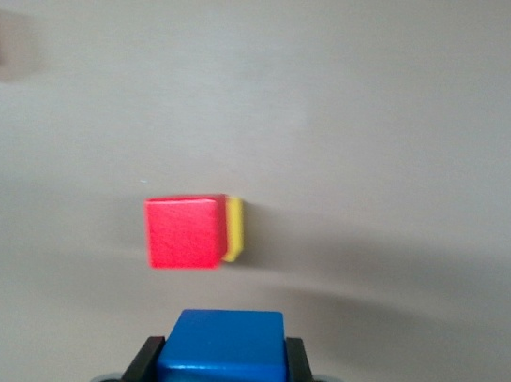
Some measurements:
Wider than 3 centimetres? I mean the red block at pixel (187,234). Return a boolean.
Answer:
true
Please report the distance between the lens and the red block at pixel (187,234). In cm, please. Number only.
Answer:
24.1
Give me the depth of the blue block at pixel (222,359). In cm, please. Number only.
Answer:
13.9
Let me check the distance from the blue block at pixel (222,359) to the red block at pixel (187,234). In cm, please. Number only.
Answer:
11.6
